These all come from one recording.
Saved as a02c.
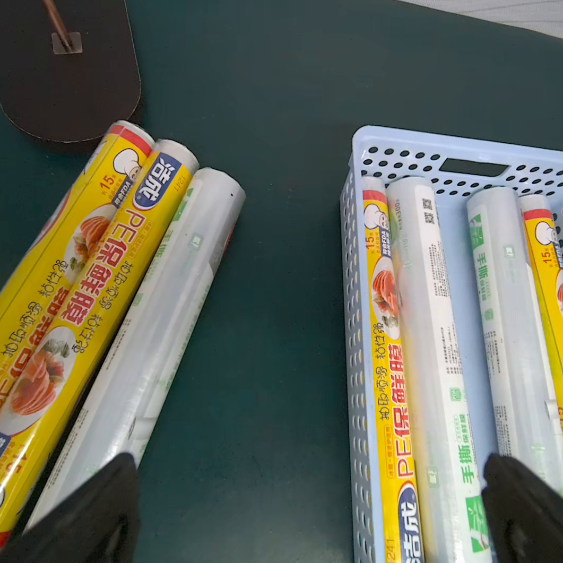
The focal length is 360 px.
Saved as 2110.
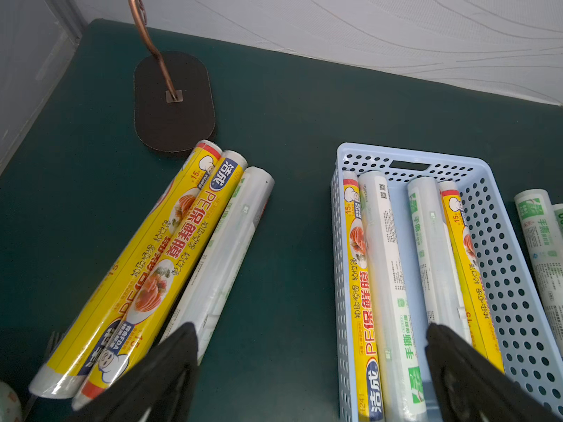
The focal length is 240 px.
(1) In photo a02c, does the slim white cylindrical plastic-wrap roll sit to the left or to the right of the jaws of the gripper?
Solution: right
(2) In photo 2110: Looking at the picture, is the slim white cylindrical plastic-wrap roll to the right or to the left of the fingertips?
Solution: right
